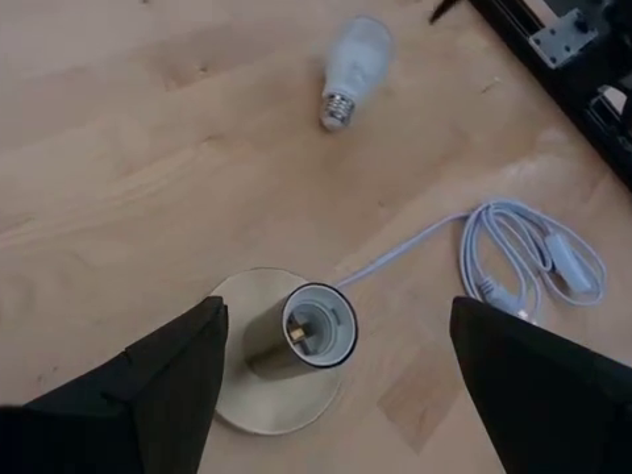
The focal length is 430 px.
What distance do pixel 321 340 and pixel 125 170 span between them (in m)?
0.160

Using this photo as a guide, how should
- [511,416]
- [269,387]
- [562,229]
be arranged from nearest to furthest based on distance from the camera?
[511,416] < [269,387] < [562,229]

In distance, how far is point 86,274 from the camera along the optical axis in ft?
0.726

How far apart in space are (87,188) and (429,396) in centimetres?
25.9

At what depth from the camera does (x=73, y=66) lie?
10.51 inches

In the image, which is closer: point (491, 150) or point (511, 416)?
point (511, 416)

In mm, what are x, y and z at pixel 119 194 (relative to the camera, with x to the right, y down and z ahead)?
(-117, -25, 248)

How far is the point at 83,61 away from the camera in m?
0.272

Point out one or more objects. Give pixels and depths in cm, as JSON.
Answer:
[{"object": "bulb", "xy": [352, 69], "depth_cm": 35.7}, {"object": "socket", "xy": [299, 345], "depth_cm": 19.2}]

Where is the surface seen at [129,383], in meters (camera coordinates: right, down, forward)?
(-0.028, 0.022, 0.063)

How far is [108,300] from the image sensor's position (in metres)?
0.221

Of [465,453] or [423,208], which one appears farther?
[423,208]

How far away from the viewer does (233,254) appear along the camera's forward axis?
0.269 m

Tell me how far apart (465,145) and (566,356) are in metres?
0.394

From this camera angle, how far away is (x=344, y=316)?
207mm

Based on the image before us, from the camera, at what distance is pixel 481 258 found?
1.242 ft

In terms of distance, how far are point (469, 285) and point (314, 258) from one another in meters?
0.144

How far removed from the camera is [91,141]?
0.253 m
